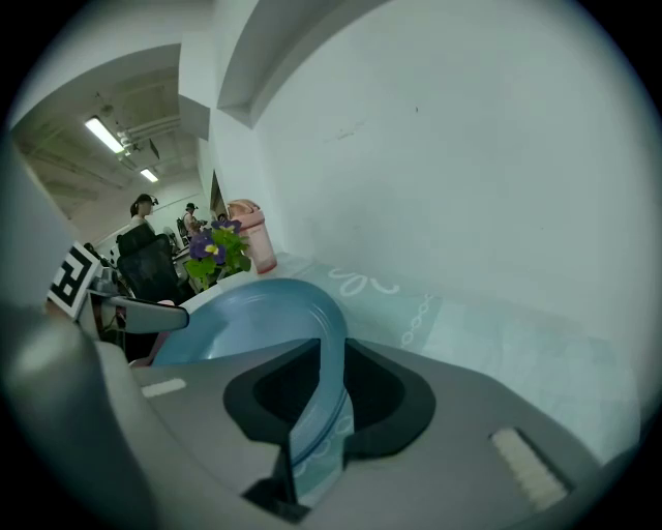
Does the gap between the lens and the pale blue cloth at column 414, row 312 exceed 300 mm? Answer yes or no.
No.
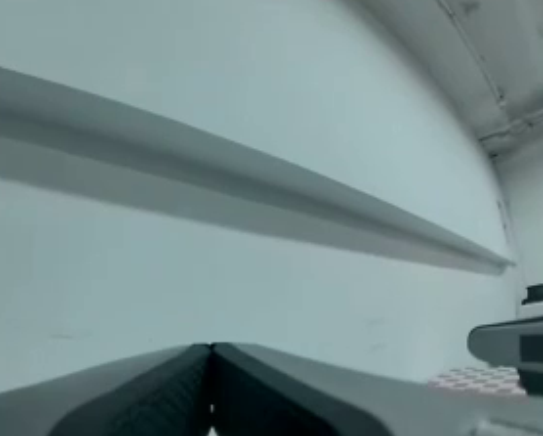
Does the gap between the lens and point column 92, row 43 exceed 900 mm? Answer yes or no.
No.
